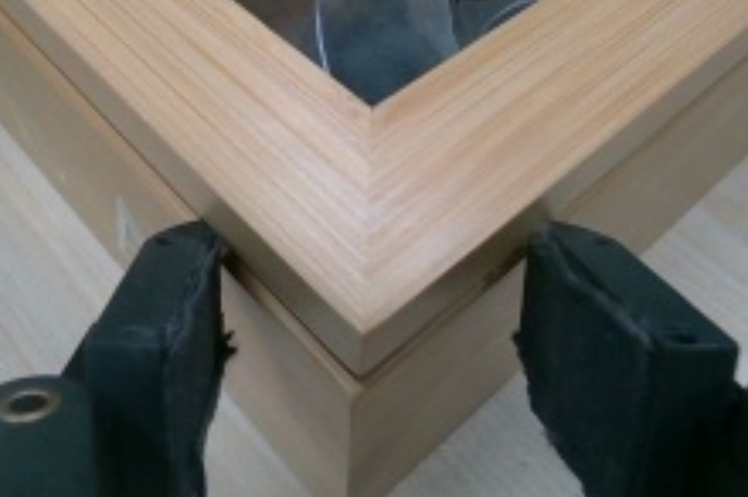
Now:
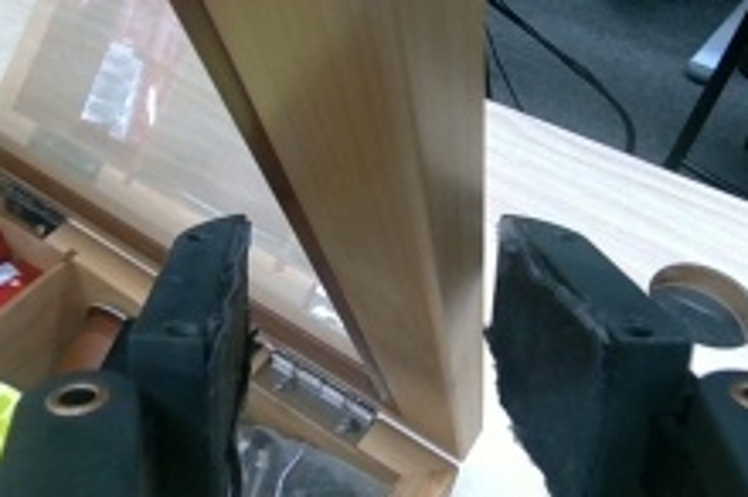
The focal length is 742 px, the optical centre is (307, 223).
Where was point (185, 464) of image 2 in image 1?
on the gripper
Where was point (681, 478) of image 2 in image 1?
on the gripper
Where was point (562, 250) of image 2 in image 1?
on the gripper
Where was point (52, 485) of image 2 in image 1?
on the gripper
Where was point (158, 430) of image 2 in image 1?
on the gripper
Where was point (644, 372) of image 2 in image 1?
on the gripper
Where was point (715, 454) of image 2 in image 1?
on the gripper
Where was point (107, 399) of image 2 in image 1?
on the gripper
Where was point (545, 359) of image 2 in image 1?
on the gripper
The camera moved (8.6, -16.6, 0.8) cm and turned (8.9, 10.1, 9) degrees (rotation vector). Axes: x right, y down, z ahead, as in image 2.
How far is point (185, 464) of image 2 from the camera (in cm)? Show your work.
Match in image 1: it moves with the camera, so can't triangulate
Depth ≈ 7.0 cm
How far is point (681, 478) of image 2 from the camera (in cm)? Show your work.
Match in image 1: it moves with the camera, so can't triangulate
Depth ≈ 6.8 cm
